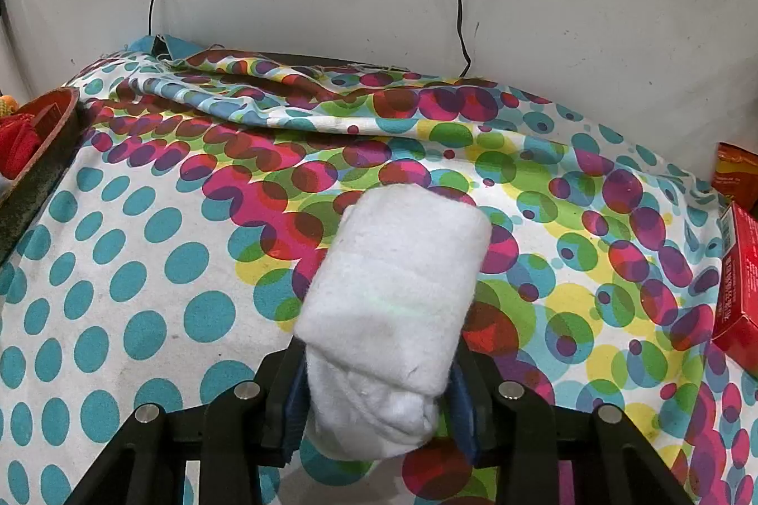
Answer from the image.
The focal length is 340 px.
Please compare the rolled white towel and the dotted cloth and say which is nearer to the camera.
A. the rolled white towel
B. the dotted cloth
A

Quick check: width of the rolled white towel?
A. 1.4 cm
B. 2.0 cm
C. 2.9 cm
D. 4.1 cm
D

